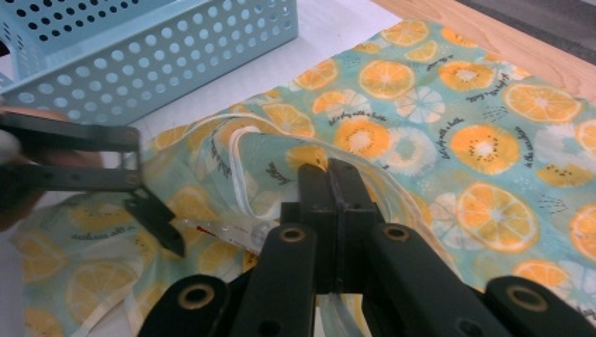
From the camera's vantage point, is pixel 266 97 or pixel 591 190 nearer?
pixel 591 190

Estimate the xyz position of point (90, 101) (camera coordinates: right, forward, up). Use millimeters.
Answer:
(-180, 264, 58)

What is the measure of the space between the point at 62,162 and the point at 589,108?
0.35 metres

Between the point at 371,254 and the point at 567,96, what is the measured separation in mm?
277

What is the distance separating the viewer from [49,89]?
23.8cm

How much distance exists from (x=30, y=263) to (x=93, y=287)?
2.41 inches

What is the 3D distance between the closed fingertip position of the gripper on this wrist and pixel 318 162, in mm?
11

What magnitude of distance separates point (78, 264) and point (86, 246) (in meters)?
0.01

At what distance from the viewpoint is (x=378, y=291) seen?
0.07 m

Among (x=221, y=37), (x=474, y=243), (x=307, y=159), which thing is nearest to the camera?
(x=307, y=159)

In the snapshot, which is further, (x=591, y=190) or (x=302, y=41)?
(x=302, y=41)

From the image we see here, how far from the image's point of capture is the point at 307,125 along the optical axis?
0.28 meters

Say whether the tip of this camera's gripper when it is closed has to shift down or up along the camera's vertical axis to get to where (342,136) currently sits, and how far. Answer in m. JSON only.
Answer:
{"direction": "up", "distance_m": 0.033}

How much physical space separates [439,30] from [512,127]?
137 mm

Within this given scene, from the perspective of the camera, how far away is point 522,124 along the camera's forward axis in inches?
9.35

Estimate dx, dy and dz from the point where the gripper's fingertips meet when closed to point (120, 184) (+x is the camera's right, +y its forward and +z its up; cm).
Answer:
(-9.4, 3.4, -0.1)

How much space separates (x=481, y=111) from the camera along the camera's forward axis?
0.25 m

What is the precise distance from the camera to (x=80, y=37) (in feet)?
1.29

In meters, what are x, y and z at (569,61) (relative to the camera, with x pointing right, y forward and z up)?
(0.275, 0.306, 0.108)

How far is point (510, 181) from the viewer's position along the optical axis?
22.0 cm

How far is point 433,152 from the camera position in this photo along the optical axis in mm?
240

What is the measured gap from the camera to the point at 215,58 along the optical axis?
0.31 metres

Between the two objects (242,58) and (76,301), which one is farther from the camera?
(242,58)

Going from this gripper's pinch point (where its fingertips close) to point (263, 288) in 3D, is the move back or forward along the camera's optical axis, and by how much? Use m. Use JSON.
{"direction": "back", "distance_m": 0.057}

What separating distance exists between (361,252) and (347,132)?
0.19m

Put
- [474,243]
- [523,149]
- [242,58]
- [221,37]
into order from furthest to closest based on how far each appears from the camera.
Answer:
1. [242,58]
2. [221,37]
3. [523,149]
4. [474,243]

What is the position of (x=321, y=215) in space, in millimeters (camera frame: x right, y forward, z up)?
(6, 80, -12)
